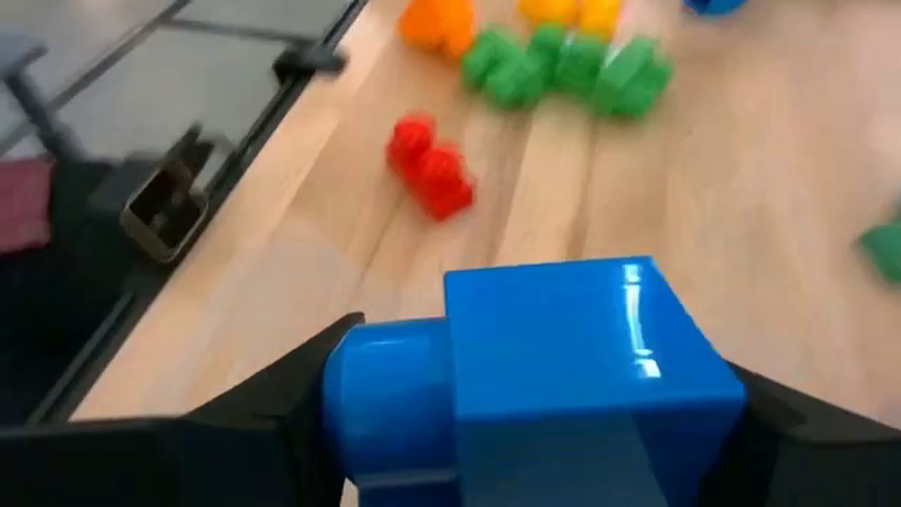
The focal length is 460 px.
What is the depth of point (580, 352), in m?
0.065
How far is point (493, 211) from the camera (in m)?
0.288
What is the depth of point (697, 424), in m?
0.061
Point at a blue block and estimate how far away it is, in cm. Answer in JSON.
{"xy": [589, 364], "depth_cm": 6.4}
